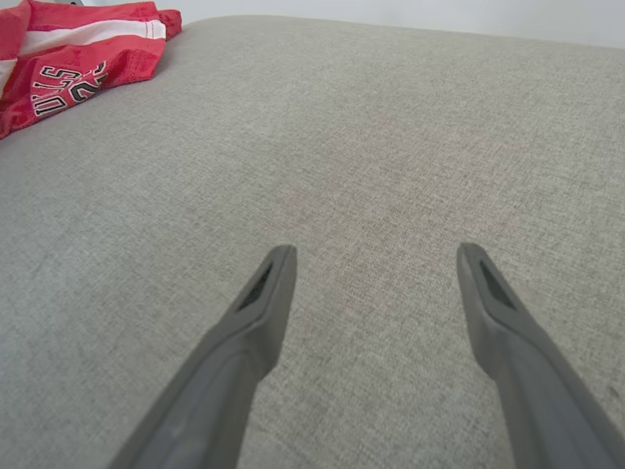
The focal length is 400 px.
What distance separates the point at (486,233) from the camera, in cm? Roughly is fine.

13 centimetres

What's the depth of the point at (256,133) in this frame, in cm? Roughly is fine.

22 centimetres

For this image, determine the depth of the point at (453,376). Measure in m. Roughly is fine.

0.11 metres

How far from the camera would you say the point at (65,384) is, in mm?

157 millimetres

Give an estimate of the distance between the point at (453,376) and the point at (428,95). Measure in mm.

151 millimetres

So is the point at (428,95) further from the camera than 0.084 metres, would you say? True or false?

true

